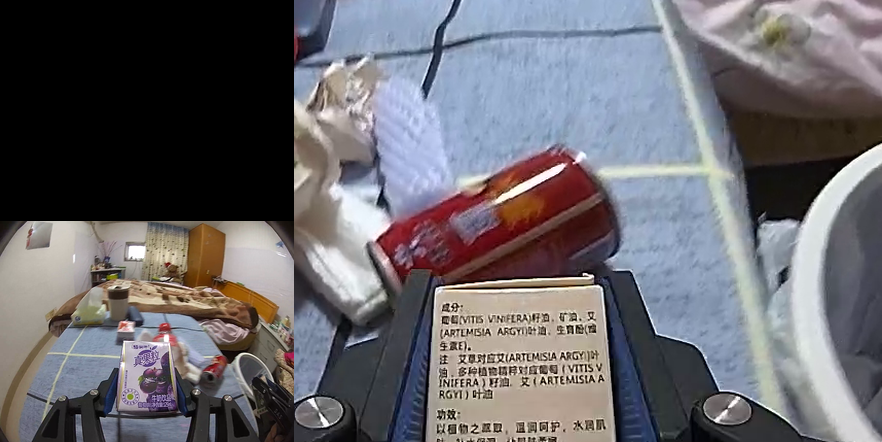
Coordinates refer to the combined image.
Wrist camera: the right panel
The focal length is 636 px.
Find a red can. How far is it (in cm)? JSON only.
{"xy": [502, 226], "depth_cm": 21.7}
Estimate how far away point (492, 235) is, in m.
0.21
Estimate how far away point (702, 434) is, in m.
0.07
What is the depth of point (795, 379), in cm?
18.7
